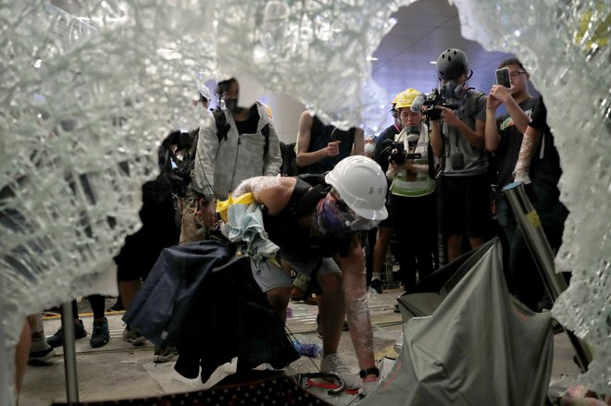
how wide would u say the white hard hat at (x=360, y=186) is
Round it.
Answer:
0.2 metres
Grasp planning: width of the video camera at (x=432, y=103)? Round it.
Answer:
0.2 metres
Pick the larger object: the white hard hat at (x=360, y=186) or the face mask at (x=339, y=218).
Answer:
The white hard hat
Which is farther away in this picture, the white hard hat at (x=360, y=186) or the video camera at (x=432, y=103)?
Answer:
The video camera
